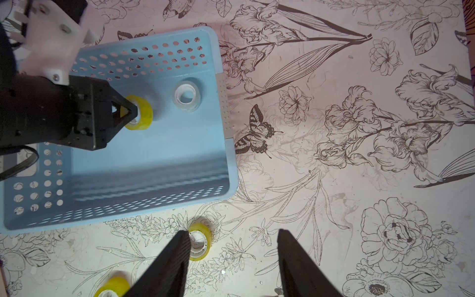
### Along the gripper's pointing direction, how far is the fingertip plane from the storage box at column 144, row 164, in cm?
around 17.8 cm

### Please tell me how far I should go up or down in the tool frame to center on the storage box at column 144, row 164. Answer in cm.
6.5 cm down

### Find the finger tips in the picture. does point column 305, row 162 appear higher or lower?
higher

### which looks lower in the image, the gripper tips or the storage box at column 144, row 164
the gripper tips

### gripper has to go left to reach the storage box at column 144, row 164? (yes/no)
yes

